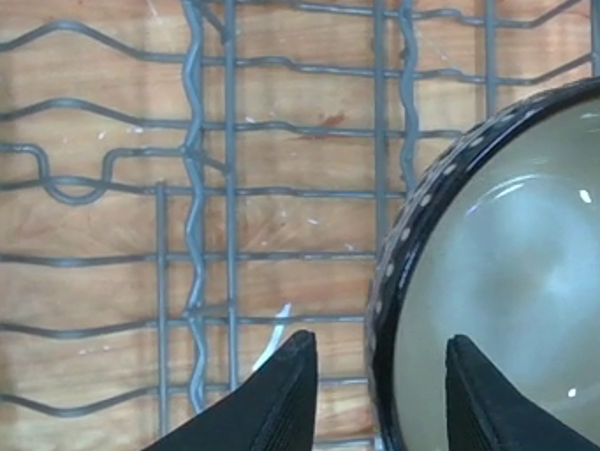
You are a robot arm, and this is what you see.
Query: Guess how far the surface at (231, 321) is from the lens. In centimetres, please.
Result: 34
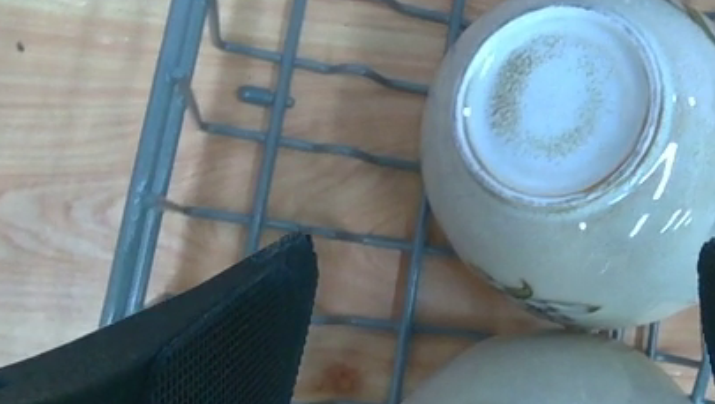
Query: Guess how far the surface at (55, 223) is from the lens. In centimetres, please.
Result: 27
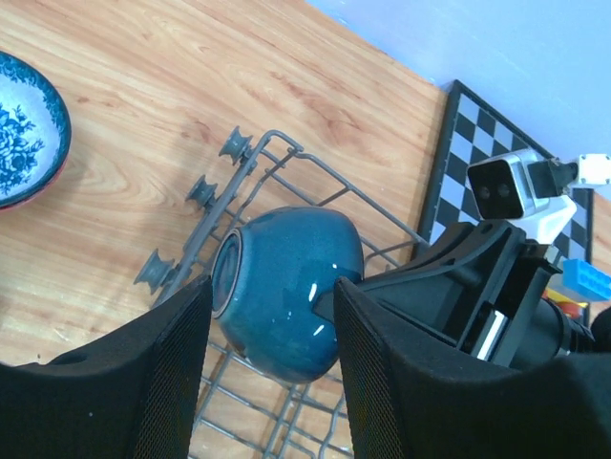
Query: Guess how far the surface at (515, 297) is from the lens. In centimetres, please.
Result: 24
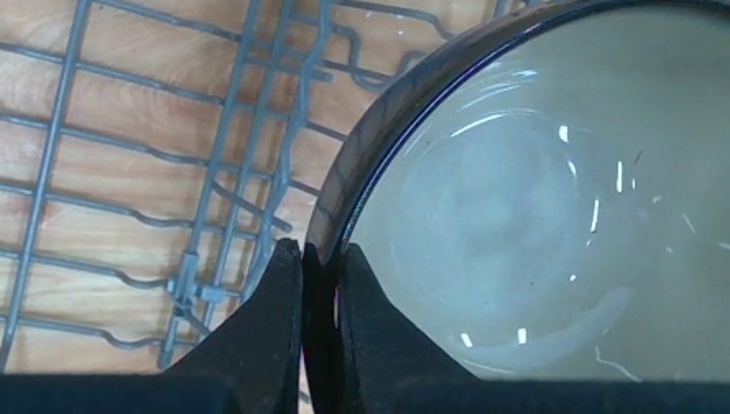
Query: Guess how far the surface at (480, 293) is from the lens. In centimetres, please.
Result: 19
